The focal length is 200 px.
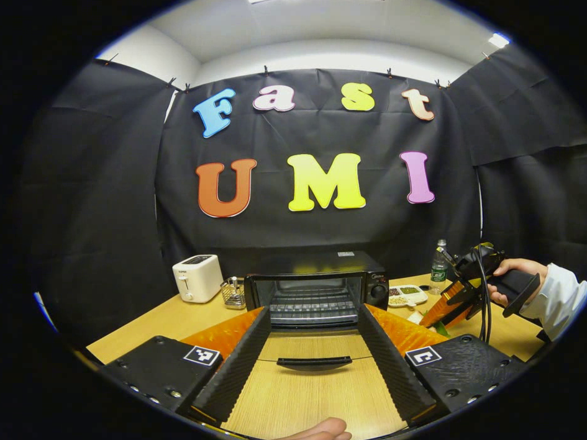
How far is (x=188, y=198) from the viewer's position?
919 millimetres

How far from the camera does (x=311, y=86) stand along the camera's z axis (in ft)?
3.06

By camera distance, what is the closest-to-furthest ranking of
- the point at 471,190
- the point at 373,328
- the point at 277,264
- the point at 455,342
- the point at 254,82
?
1. the point at 455,342
2. the point at 373,328
3. the point at 277,264
4. the point at 471,190
5. the point at 254,82

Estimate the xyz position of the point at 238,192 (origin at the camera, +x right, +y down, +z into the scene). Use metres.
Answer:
(-0.263, -0.147, 0.916)

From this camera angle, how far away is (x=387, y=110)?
0.85 m

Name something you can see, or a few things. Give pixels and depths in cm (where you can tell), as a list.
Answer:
- white sleeve (563,293)
- handle (314,363): 28.0 cm
- black electric oven (315,287): 64.7 cm
- white toaster (197,278): 61.8 cm
- wire basket (232,292)

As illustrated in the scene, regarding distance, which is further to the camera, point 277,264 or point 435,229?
point 435,229

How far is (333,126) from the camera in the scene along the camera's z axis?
91.4 cm

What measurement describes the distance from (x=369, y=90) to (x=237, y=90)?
0.81 metres

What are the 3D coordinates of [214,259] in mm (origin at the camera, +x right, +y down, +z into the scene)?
(-336, 186, 777)

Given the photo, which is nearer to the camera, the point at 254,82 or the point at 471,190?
the point at 471,190

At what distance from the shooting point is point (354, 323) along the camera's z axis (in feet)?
1.43

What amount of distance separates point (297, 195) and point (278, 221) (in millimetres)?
155

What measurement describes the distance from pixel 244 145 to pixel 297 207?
1.558 feet

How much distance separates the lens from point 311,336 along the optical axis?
44.0 cm

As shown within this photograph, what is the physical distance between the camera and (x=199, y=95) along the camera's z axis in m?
0.96

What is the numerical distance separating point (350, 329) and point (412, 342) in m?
0.47

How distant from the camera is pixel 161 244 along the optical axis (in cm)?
88.9
